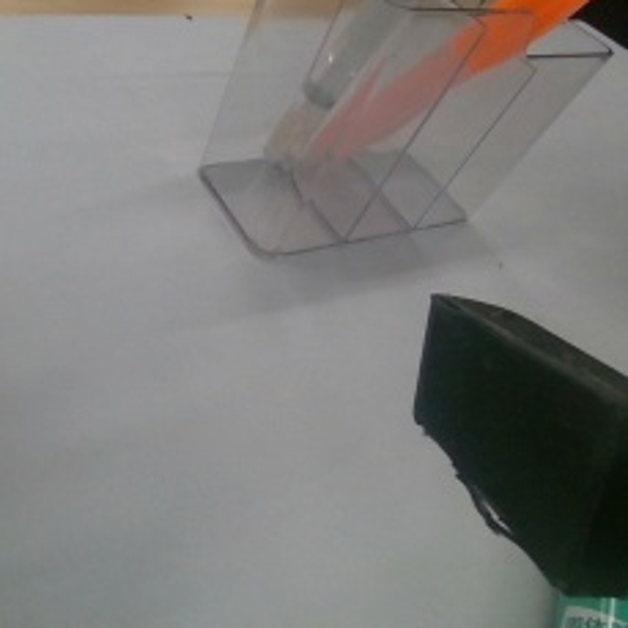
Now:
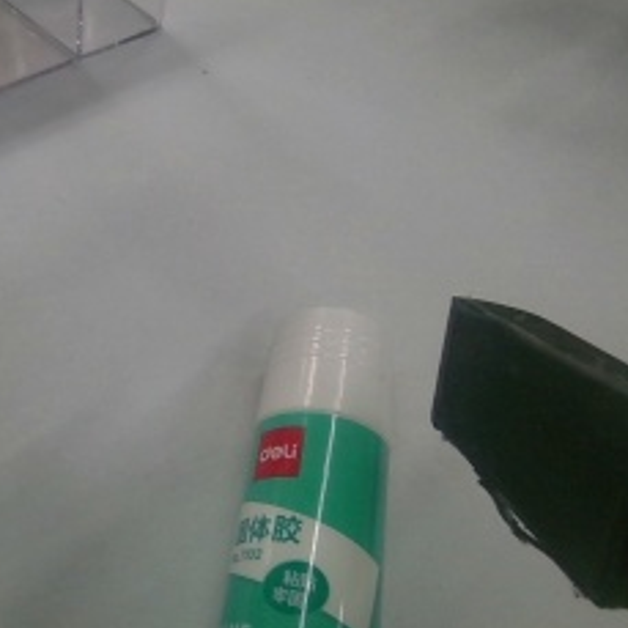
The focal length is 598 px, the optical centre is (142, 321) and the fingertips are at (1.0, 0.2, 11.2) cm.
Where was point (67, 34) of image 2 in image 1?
[405, 211]
